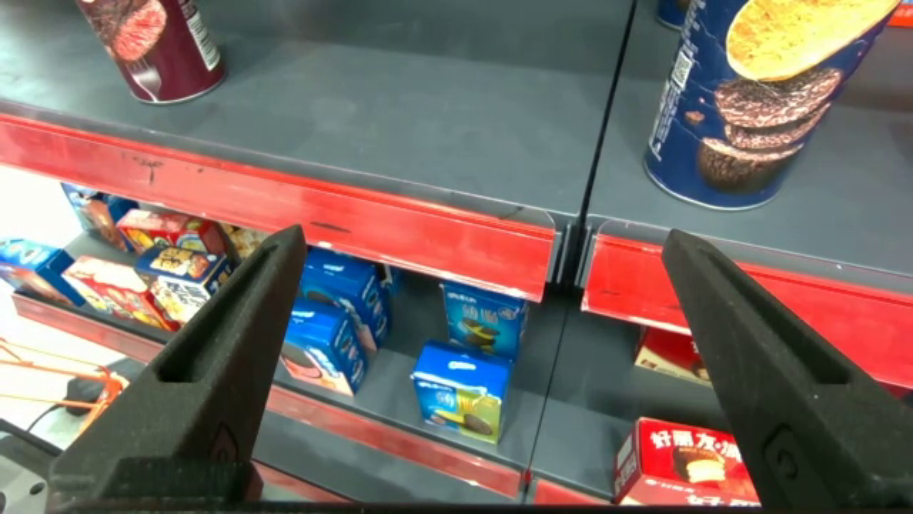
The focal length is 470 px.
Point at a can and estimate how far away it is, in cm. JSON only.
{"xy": [772, 52], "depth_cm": 16.9}
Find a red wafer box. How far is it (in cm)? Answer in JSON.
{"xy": [150, 229], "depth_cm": 70.8}
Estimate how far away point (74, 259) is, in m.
0.722
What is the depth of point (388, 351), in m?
0.622
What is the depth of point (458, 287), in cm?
53.8
